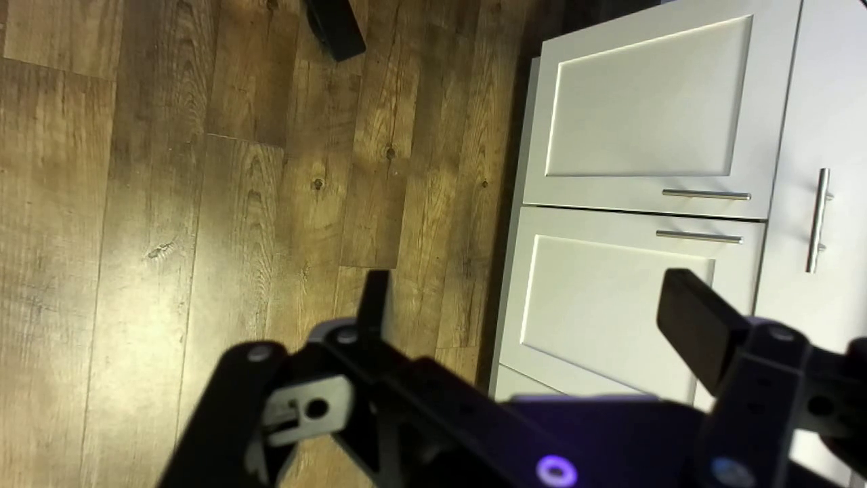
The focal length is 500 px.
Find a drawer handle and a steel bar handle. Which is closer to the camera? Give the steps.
Drawer handle: at (714, 238), depth ≈ 87.0 cm
Steel bar handle: at (823, 197), depth ≈ 72.4 cm
Depths: 72.4 < 87.0
Answer: steel bar handle
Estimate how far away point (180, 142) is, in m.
0.950
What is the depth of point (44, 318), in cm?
86.9
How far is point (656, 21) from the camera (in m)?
1.009
